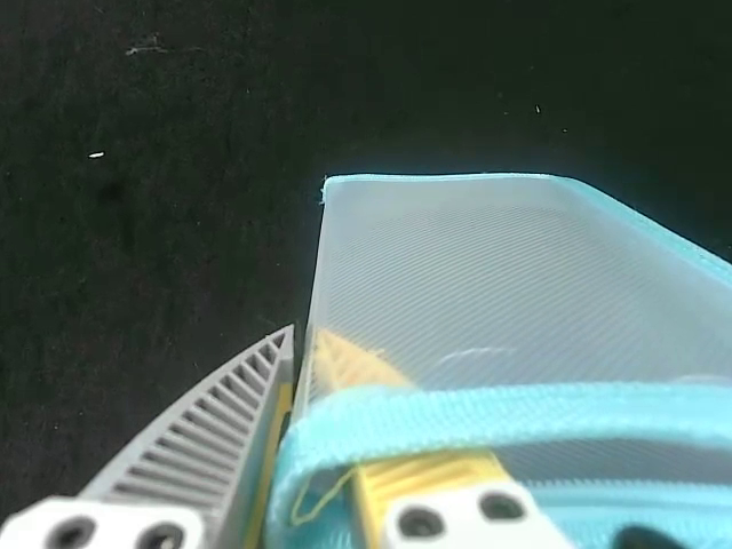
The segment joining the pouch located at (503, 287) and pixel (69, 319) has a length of 21.0 cm.
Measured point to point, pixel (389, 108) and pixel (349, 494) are 22.6 cm apart.
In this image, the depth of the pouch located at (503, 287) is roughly 22.6 cm.
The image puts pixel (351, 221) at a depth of 25.5 cm.
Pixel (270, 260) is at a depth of 26.9 cm.
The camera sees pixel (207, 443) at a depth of 9.6 cm.
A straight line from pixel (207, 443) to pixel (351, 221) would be 17.0 cm long.
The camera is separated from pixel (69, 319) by 26.0 cm.
